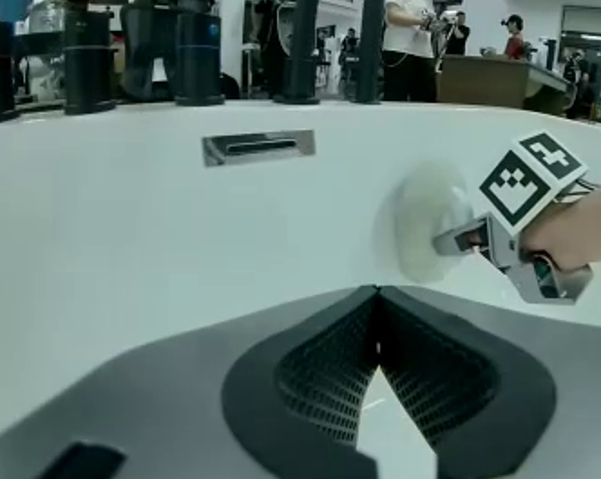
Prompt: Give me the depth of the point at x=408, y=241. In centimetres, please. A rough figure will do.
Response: ~38 cm

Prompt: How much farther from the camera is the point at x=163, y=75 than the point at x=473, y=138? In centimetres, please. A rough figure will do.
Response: ~128 cm

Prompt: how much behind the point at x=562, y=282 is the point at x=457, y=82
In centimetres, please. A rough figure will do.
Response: ~78 cm

